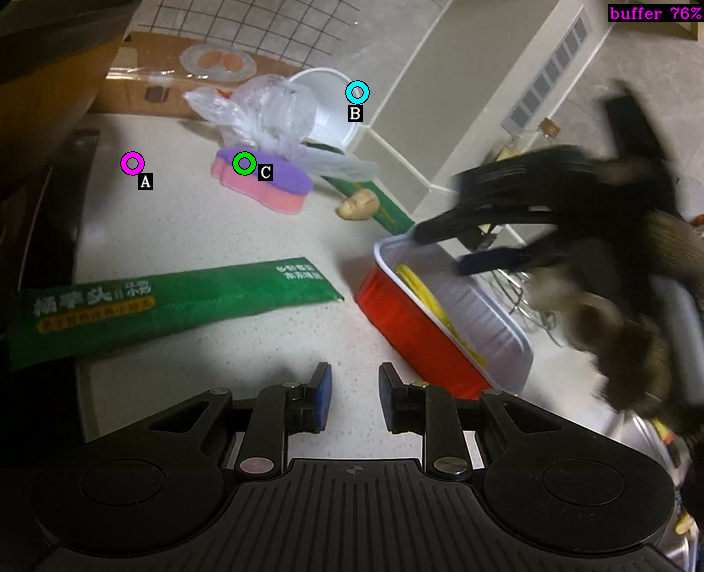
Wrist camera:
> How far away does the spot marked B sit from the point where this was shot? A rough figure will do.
16 inches
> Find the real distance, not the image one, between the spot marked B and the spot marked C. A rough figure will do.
9 inches
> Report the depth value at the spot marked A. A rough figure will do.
10 inches
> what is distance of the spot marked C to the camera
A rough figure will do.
12 inches
